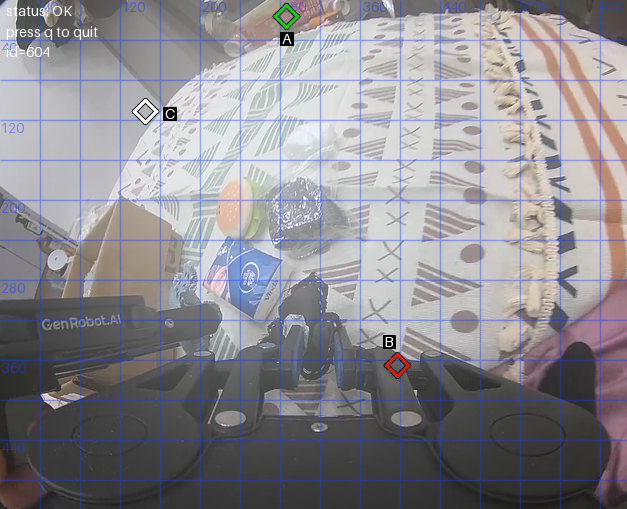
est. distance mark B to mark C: 190.5 cm.
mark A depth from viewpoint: 50.9 cm.
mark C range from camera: 142.3 cm.
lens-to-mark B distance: 8.2 cm.
